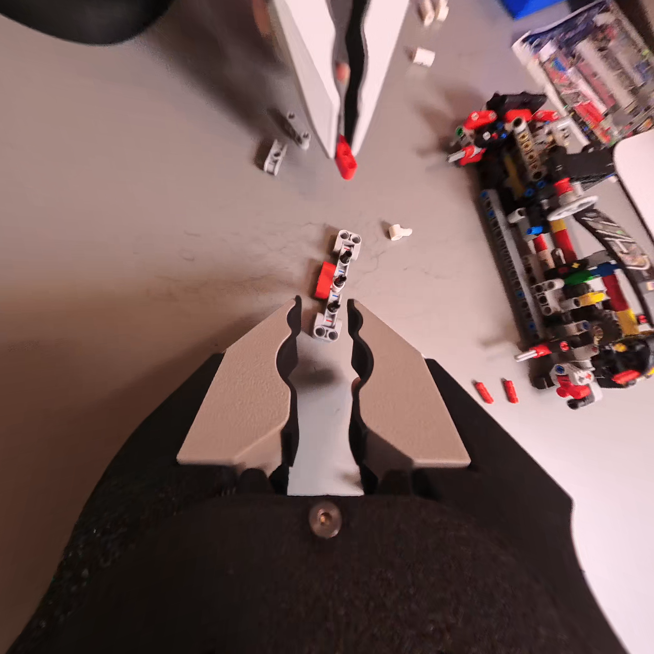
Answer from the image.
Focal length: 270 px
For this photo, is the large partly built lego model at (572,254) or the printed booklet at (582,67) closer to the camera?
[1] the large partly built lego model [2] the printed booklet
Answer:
[1] the large partly built lego model
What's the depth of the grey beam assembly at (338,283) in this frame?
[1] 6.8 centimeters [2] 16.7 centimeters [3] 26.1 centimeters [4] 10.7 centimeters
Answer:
[2] 16.7 centimeters
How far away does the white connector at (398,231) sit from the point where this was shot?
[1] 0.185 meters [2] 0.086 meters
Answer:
[1] 0.185 meters
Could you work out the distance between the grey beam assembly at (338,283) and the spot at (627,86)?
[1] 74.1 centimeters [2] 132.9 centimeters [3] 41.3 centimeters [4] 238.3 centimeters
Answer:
[3] 41.3 centimeters
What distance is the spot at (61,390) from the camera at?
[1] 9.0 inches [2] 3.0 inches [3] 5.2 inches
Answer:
[3] 5.2 inches
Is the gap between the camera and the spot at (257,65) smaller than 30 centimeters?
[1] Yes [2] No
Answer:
[1] Yes
